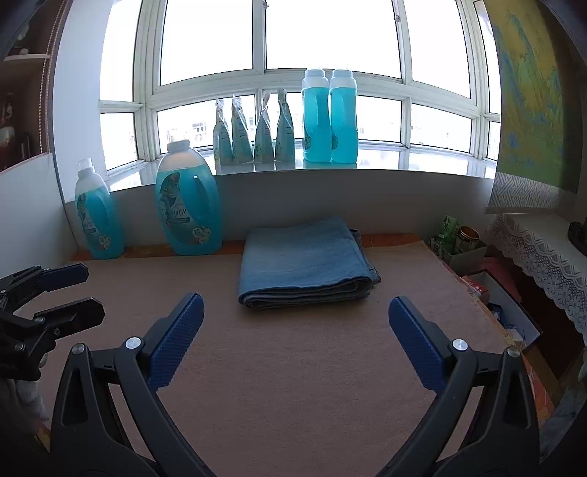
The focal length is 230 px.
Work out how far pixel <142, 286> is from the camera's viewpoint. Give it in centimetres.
41.3 centimetres
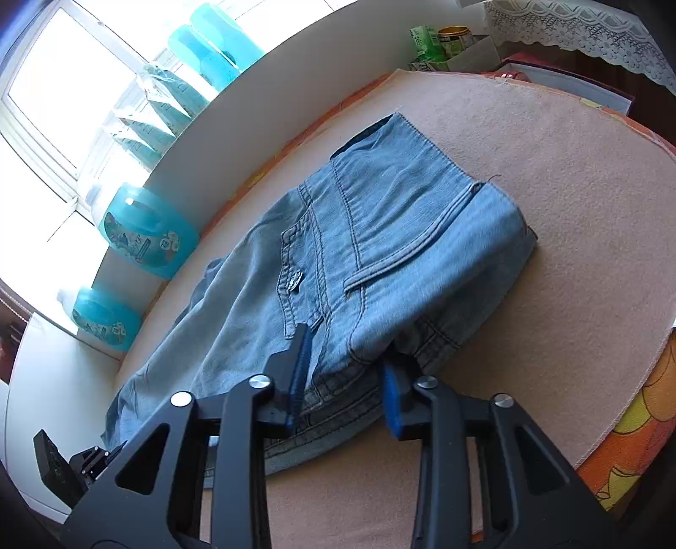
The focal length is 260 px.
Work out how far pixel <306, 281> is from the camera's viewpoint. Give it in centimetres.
16.1 centimetres
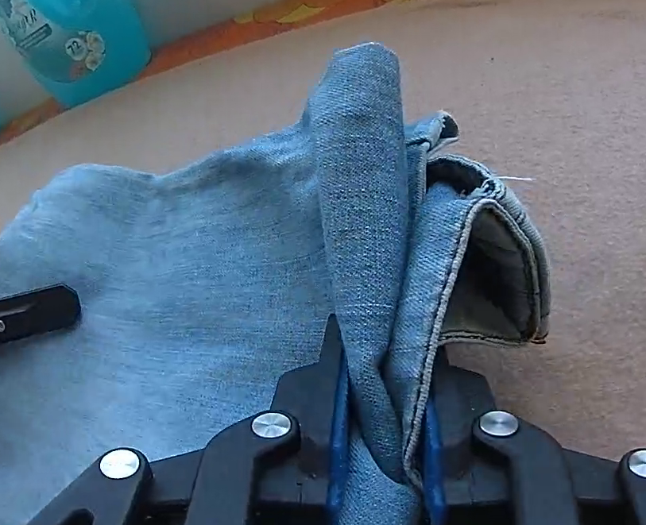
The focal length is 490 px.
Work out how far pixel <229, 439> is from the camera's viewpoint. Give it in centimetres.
7.9 centimetres
